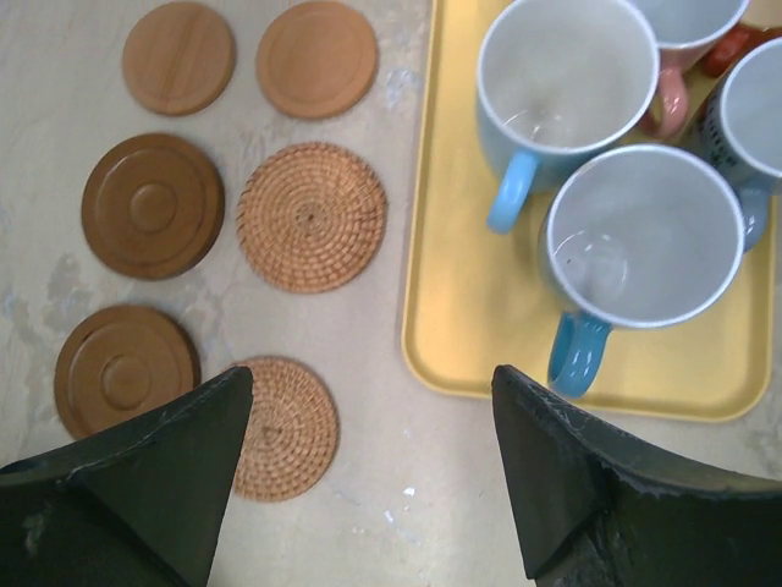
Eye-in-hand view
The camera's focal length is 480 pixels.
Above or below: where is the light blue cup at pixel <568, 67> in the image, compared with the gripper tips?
Above
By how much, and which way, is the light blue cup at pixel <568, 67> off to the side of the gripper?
Right by 10.6 centimetres
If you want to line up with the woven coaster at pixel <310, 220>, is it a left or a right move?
Left
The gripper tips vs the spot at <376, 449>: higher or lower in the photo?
Higher
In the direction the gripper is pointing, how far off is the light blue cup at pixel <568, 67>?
19.1 centimetres
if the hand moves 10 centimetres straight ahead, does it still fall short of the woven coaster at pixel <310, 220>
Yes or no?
Yes
